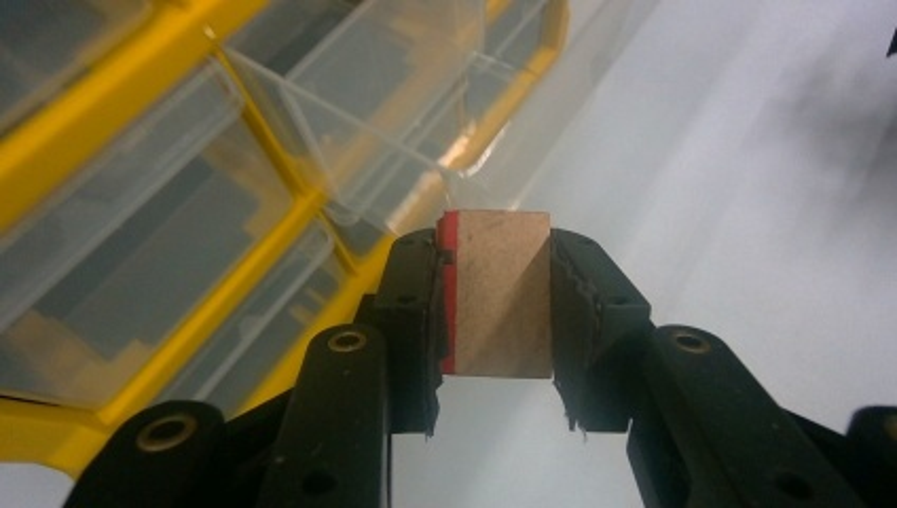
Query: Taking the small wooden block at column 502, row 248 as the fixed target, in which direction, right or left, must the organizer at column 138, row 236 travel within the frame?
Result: right
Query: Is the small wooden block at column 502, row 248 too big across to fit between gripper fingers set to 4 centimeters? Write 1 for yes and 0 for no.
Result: 0
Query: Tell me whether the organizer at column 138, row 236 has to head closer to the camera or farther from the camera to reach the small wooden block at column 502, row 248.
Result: closer
